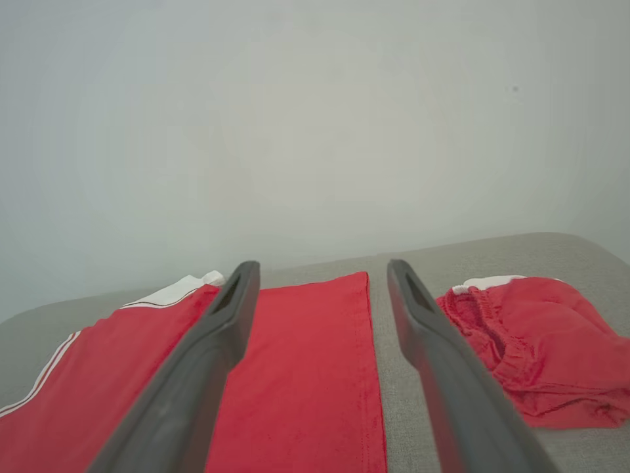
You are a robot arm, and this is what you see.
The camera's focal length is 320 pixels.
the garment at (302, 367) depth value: 0.324 m
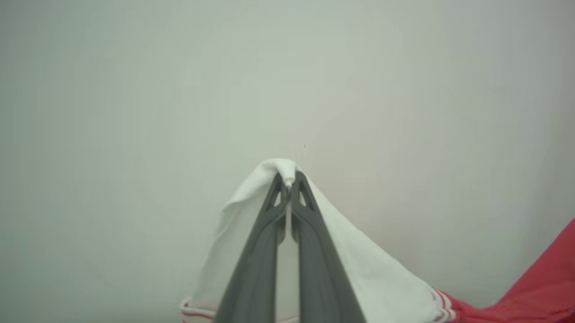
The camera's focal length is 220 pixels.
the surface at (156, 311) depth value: 0.425 m
